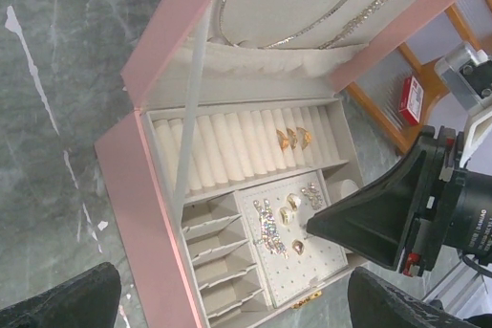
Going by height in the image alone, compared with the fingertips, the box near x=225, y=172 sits higher.
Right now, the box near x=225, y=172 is 189 mm from the gripper tips.
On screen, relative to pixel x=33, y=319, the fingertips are higher.
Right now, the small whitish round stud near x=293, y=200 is 215 mm from the gripper tips.
